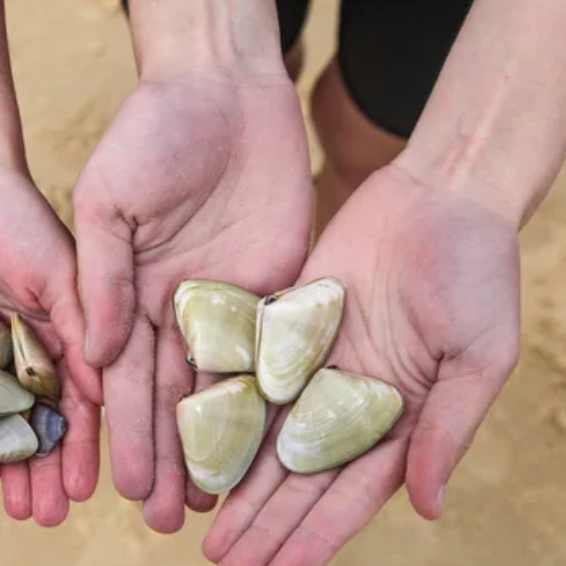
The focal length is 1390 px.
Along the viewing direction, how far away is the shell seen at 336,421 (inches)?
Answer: 21.2 inches
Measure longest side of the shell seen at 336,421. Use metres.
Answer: 0.052 metres
